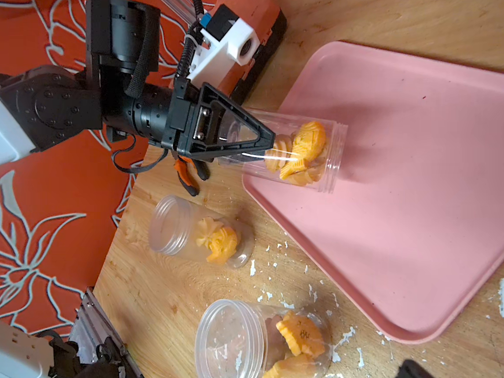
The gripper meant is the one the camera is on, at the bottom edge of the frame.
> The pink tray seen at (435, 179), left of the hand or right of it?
right
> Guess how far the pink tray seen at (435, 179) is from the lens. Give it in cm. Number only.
26.7
